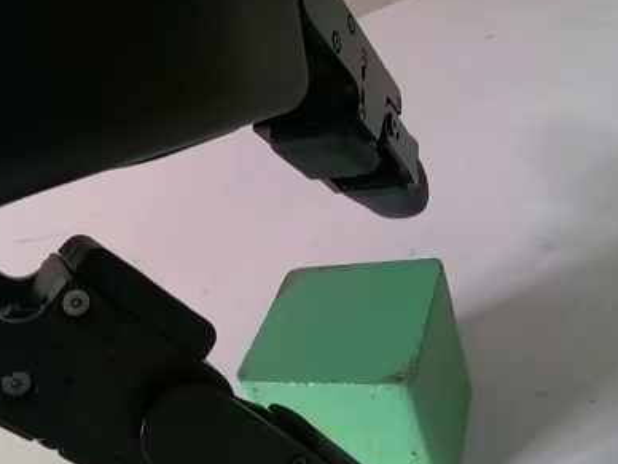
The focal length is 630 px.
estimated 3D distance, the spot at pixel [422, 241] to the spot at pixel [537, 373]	7 centimetres
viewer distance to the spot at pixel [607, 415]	17 centimetres
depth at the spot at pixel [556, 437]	17 centimetres
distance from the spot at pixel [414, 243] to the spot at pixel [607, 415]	9 centimetres
